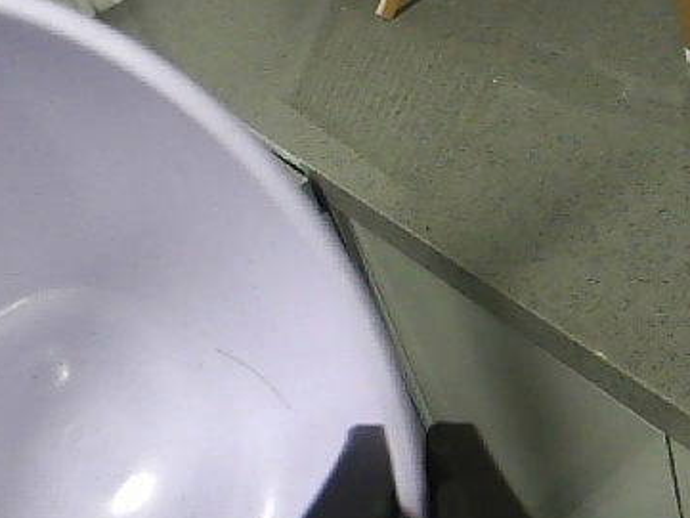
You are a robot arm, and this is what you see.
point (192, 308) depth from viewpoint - 16.8 centimeters.
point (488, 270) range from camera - 70.1 centimeters.
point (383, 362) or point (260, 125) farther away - Point (260, 125).
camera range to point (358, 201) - 82.8 centimeters.
